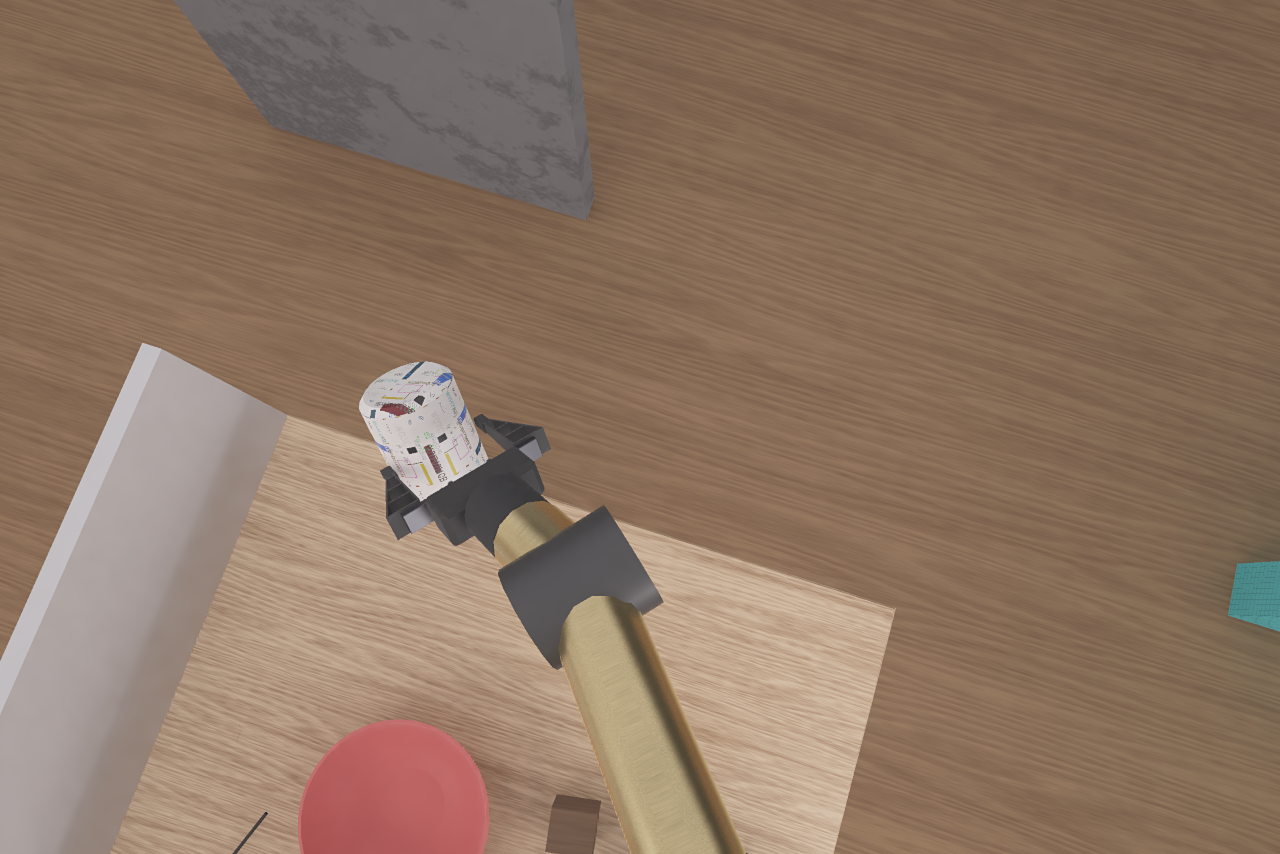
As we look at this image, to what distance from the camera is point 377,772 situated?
35.64 inches

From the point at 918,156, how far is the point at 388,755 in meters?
1.778

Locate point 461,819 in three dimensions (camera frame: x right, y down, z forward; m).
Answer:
(-0.184, 0.404, 0.892)

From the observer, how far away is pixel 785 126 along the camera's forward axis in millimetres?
2075

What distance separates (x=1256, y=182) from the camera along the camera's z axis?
2051 millimetres

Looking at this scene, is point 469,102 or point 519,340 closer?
point 469,102

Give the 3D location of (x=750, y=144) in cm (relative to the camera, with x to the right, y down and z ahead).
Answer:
(26.3, -67.3, 206.6)

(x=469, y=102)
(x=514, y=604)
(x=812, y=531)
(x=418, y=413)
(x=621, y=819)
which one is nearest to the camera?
(x=621, y=819)

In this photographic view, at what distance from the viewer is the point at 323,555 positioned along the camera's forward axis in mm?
954

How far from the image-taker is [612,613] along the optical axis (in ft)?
1.691

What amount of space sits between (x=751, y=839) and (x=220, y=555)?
0.710 metres

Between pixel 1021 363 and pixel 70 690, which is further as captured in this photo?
pixel 1021 363

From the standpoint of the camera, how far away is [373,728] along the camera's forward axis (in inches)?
34.41

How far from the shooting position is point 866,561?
1.876m

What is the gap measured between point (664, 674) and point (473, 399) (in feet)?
4.928

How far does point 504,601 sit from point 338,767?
0.232m

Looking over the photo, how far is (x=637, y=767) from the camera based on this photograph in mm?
461

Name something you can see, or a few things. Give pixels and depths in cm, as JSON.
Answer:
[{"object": "block", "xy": [573, 825], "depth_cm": 84.8}, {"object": "jar", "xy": [422, 426], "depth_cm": 69.6}]
